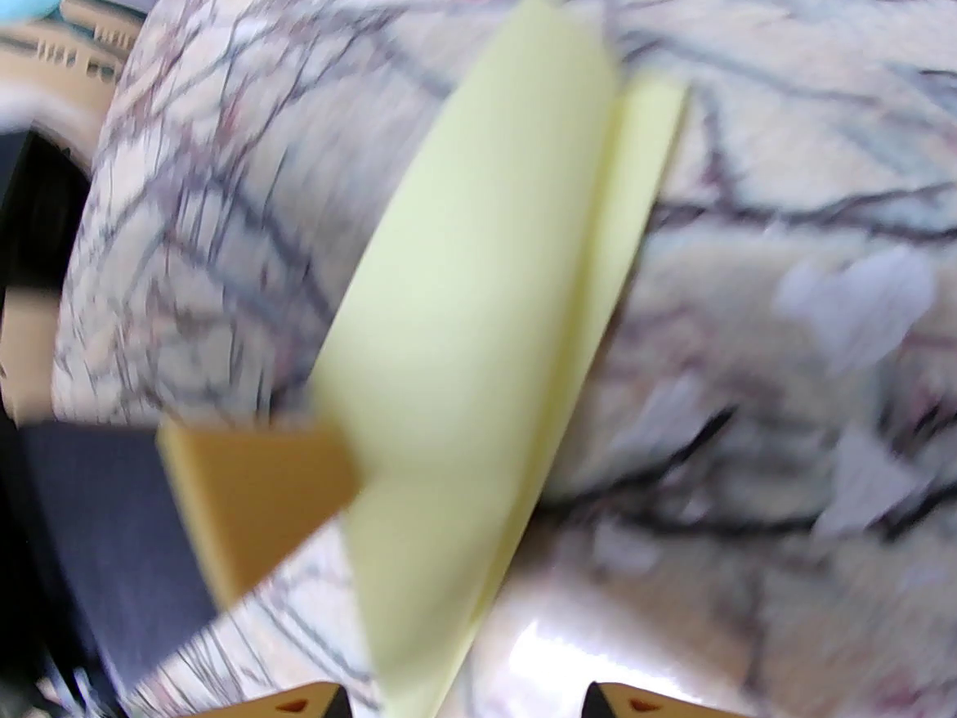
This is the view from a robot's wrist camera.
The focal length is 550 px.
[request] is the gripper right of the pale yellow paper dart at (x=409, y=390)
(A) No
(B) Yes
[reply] B
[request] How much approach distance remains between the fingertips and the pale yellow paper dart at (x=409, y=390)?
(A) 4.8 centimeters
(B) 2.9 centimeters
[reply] B
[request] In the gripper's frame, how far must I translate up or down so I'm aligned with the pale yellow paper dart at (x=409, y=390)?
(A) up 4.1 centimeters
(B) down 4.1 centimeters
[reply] A
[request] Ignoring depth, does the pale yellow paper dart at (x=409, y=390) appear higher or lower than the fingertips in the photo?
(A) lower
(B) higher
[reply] B
